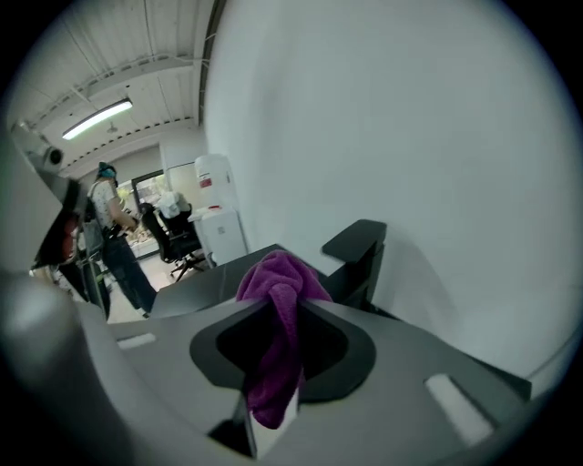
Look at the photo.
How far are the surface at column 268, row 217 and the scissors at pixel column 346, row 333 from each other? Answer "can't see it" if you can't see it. can't see it
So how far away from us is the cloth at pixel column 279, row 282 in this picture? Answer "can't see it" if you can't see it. 11.2 centimeters
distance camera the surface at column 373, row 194 20.3 centimeters
